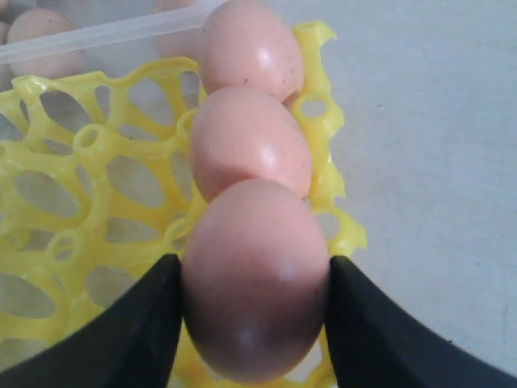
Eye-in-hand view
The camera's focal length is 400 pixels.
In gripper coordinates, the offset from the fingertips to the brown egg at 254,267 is 0.0cm to the left, 2.0cm up and 2.3cm back.
